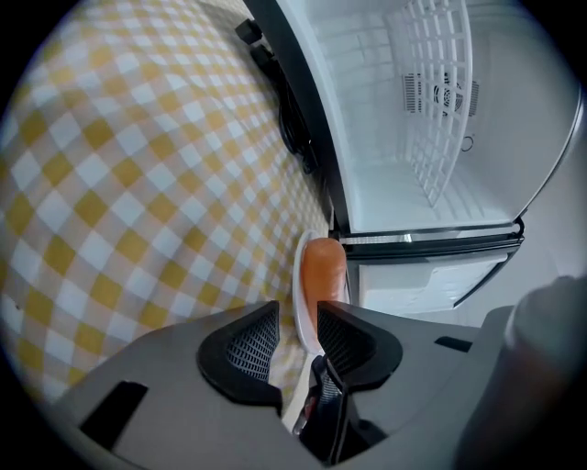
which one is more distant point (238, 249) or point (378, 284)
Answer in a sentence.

Point (378, 284) is more distant.

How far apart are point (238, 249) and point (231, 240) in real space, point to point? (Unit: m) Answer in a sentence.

It comes to 0.007m.

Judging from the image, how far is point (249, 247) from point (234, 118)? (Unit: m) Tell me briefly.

Straight line: 0.093m.

